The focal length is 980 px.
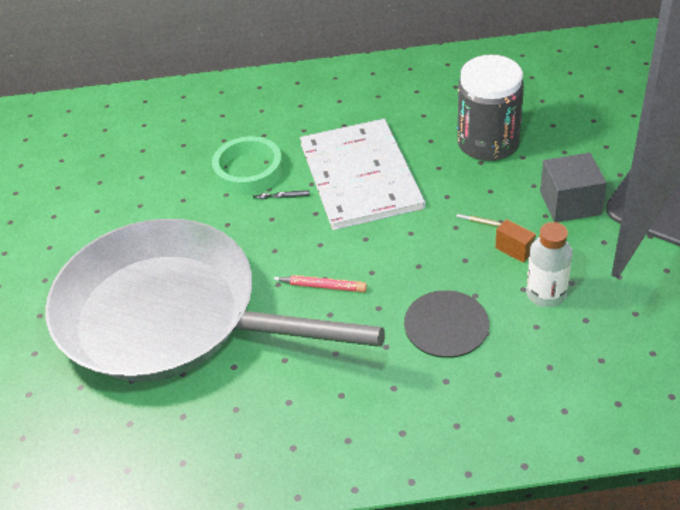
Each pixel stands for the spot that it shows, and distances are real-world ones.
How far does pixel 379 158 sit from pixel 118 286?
0.386m

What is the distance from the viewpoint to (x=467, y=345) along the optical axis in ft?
3.645

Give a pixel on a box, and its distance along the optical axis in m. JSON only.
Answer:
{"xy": [573, 187], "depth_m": 1.200}

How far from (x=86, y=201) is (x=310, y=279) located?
0.352 meters

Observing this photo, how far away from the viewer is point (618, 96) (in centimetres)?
140.5

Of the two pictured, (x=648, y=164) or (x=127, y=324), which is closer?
(x=648, y=164)

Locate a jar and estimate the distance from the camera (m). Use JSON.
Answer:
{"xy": [489, 108], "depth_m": 1.254}

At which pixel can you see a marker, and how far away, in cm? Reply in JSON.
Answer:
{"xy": [324, 283], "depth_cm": 118.1}

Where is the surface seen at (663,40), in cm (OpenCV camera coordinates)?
(27.0, -17.9, 80.9)

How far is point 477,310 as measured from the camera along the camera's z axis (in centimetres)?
114.5

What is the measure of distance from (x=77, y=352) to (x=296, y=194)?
355 millimetres

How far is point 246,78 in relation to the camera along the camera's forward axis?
149.5 centimetres

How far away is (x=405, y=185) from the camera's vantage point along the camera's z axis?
1287 millimetres

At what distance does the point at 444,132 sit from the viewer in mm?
1376

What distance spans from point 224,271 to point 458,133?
1.237ft

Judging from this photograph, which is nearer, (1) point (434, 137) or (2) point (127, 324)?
(2) point (127, 324)

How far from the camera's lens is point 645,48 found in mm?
1481

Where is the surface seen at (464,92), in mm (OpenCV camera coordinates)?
(162, -211, 1267)

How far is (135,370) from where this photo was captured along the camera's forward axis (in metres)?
1.117
